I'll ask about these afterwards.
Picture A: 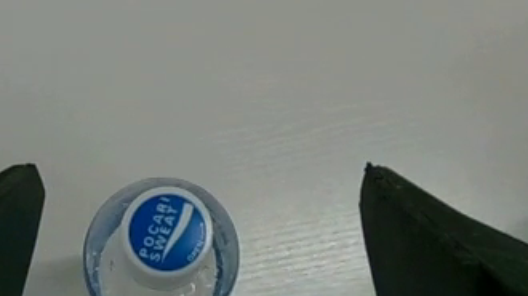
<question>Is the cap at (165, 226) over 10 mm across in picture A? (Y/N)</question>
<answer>Y</answer>
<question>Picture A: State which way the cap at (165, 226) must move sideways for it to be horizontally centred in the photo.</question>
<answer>right</answer>
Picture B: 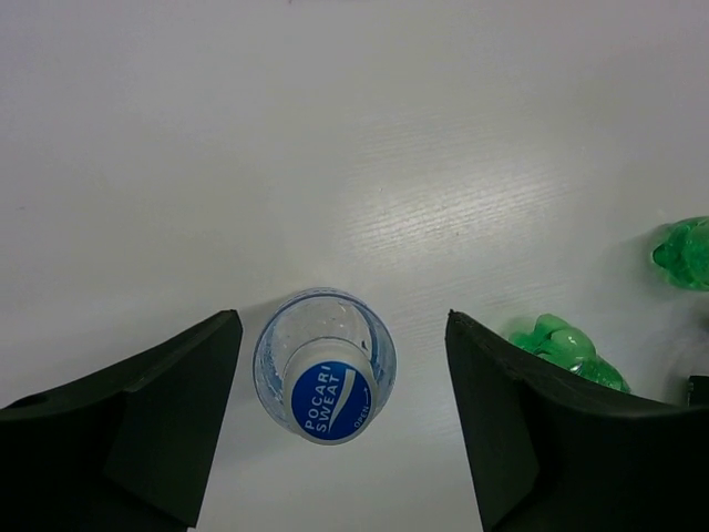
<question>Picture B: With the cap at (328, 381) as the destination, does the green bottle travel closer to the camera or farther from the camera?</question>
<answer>closer</answer>
